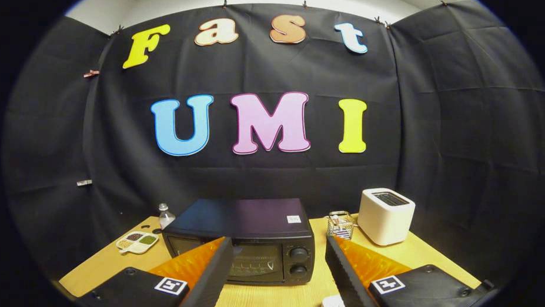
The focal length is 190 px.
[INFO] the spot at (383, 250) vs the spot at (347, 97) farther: spot at (347, 97)
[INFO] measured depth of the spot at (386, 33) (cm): 85.8
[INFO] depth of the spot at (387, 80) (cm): 89.7
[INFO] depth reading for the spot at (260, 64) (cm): 83.4
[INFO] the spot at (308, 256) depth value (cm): 32.8
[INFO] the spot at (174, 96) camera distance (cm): 80.1
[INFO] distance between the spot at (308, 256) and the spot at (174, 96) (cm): 90.4
